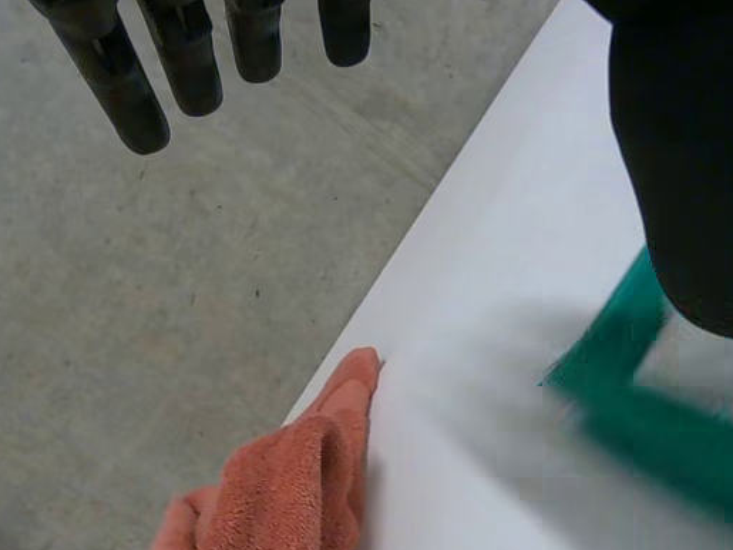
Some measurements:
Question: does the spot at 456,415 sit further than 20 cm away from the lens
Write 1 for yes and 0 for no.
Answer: 1

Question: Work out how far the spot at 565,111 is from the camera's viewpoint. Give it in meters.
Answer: 0.426 m

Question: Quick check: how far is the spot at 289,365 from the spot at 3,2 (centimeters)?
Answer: 44.0 cm

